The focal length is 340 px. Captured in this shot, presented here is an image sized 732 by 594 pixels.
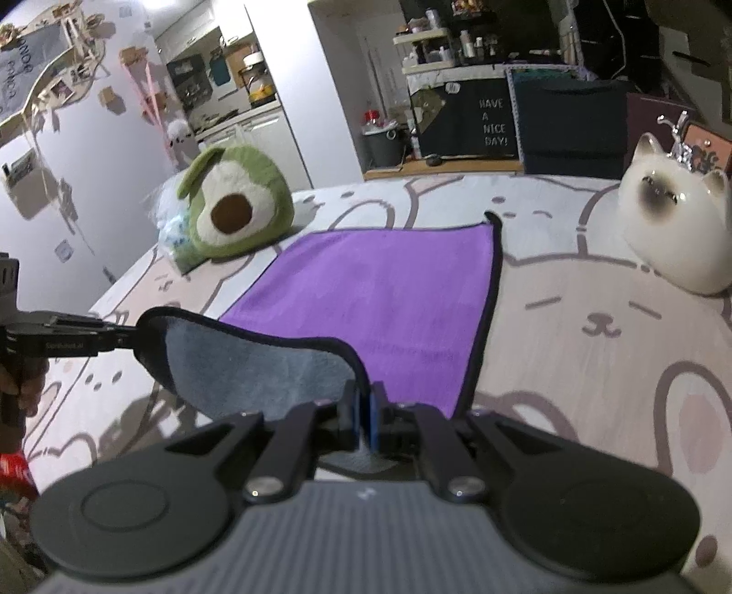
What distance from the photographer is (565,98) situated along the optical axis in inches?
29.21

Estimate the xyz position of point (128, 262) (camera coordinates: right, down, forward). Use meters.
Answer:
(-0.790, -0.158, 0.925)

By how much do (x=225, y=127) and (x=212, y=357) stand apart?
272.2 centimetres

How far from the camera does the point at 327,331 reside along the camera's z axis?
0.31 m

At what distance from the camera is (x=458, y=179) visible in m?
0.51

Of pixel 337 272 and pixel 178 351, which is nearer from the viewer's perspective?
pixel 178 351

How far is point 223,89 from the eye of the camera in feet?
8.10

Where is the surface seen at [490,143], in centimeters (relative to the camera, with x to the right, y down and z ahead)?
(73.7, -99.1, 174.5)

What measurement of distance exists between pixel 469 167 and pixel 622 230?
5.832ft

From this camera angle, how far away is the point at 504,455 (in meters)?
0.06

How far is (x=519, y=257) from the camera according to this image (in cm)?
32.4

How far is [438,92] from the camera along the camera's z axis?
1659mm

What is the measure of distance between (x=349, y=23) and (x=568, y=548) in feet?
8.70

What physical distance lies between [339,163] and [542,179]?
1.94 meters

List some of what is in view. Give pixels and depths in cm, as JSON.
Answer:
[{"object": "towel", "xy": [380, 293], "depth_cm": 33.4}]

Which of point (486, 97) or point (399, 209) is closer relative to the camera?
point (399, 209)

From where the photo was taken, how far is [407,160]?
2.11 m

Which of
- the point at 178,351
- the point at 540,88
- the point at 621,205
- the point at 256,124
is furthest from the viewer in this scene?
the point at 256,124
